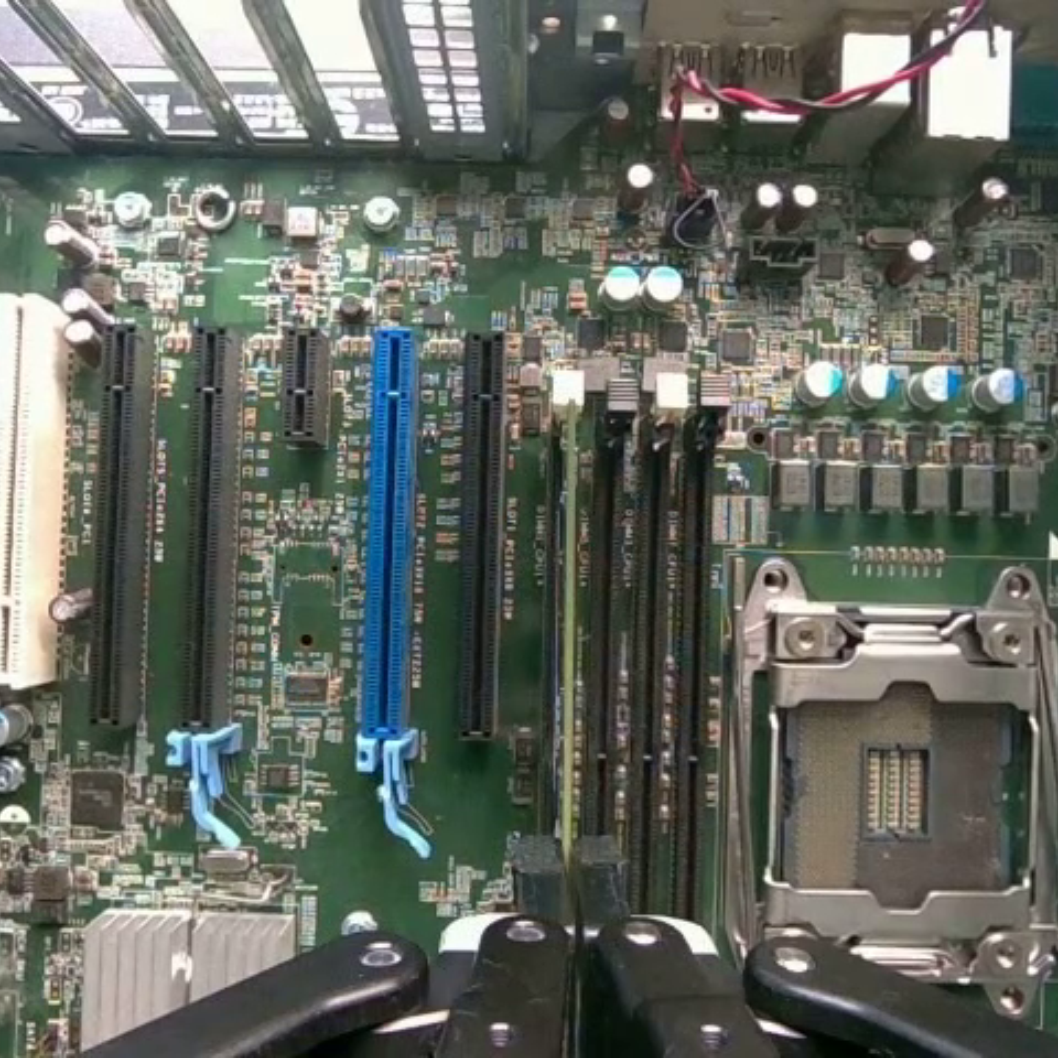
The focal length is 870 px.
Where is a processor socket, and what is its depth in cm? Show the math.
Position in the image: (902, 763)
Opposite edges: (758, 779), (1037, 763)
Size in pixels = √((1037 − 758)² + (779 − 763)²) = 279 px
Real size ≈ 6.4 cm
Depth = focal length × real size ÷ size in pixels = 870 × 6.4 ÷ 279 = 20.0 cm
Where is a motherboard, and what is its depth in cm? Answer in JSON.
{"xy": [547, 267], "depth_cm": 20.2}
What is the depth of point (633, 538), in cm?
19.8
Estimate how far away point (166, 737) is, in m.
0.199
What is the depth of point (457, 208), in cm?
20.2
